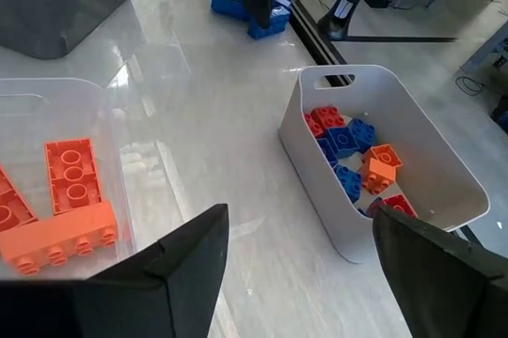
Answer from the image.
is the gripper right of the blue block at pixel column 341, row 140 Nope
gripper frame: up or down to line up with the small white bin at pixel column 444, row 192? Down
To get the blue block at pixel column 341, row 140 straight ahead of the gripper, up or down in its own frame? Down
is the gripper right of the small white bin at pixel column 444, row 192 Nope
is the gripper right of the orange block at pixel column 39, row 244 Yep
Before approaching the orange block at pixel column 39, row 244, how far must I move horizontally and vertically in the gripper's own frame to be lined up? Left by 15.1 cm / down by 5.2 cm
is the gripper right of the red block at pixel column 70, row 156 Yep
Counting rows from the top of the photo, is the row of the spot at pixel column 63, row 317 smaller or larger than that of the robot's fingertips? Larger
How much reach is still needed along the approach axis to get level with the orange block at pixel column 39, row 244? 6.0 cm
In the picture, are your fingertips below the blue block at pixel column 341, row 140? Yep
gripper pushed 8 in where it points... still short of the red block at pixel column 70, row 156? Nope
